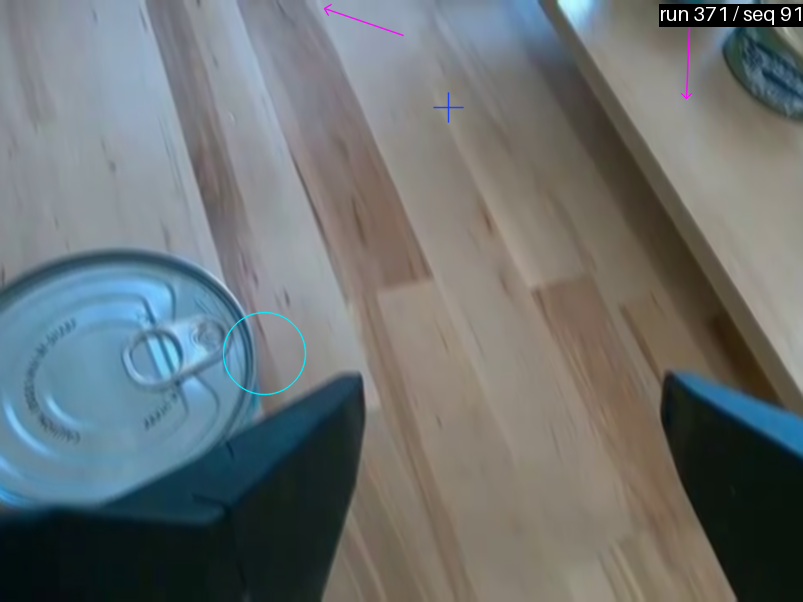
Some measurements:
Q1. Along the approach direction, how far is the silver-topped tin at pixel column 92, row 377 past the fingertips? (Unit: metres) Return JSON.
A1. {"result_m": 0.053}

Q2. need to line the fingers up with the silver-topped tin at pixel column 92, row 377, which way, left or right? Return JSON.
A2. {"result": "left"}

